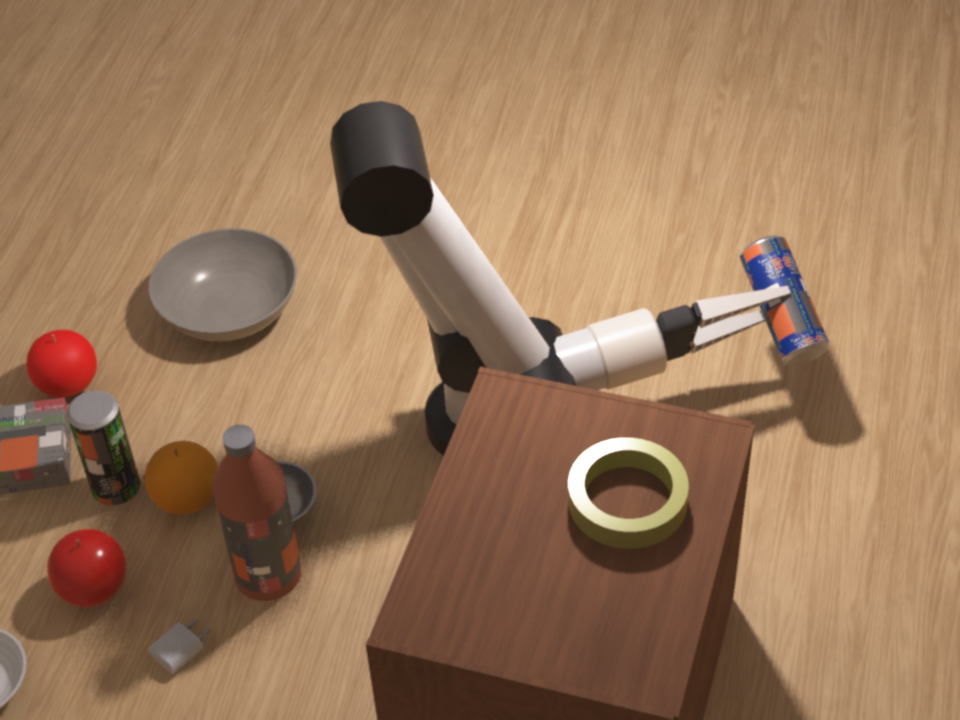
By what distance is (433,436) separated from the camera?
1870 mm

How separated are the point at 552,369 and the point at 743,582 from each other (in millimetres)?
291

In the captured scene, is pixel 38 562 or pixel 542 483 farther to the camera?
pixel 38 562

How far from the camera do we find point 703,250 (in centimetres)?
208.6

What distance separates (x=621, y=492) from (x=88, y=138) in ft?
3.564

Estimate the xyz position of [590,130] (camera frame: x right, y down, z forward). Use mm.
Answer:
(144, -299, 2247)

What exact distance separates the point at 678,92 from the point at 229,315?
0.687 metres

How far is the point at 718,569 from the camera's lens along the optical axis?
4.775 feet

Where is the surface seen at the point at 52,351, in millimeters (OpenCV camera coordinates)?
(-475, -9, 1914)

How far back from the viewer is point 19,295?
2077mm

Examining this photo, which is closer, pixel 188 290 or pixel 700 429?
pixel 700 429

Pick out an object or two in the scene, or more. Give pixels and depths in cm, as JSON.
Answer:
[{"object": "bottle", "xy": [256, 518], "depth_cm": 166.1}, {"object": "charger", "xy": [177, 646], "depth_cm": 170.3}]

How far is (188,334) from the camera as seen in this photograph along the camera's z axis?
1.972 meters

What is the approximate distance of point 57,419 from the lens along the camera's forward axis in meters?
1.888

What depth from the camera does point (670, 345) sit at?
1.812 metres

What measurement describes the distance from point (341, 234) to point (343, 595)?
21.33 inches

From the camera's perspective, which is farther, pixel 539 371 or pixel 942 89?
pixel 942 89

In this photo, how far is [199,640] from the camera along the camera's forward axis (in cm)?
170.9
